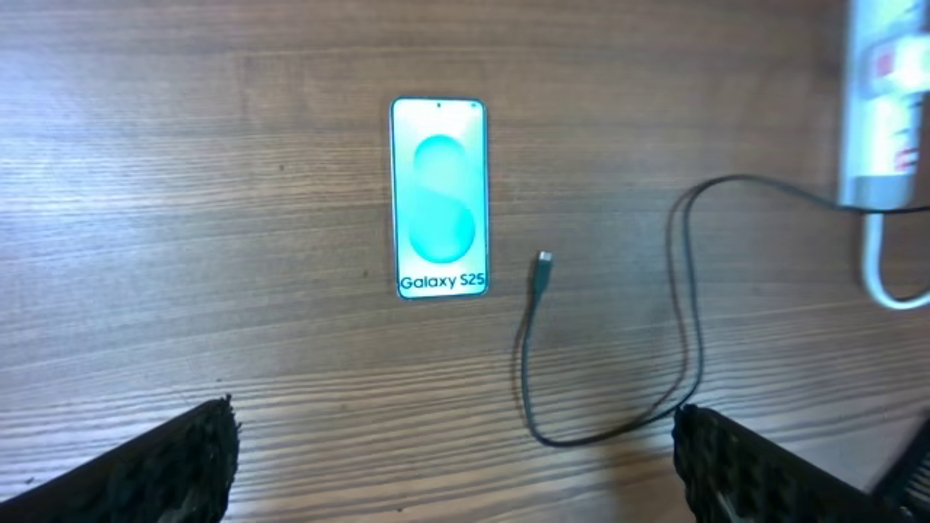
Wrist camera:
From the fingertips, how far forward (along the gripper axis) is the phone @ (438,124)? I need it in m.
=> ~0.280 metres
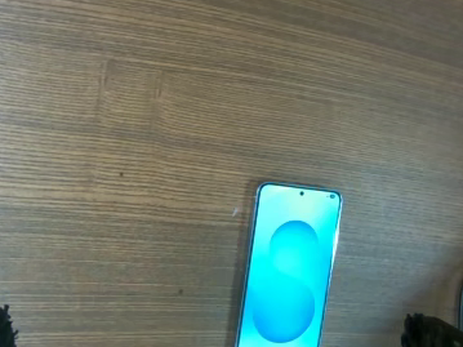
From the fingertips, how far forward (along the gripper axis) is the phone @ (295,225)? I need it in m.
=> ~0.198 metres
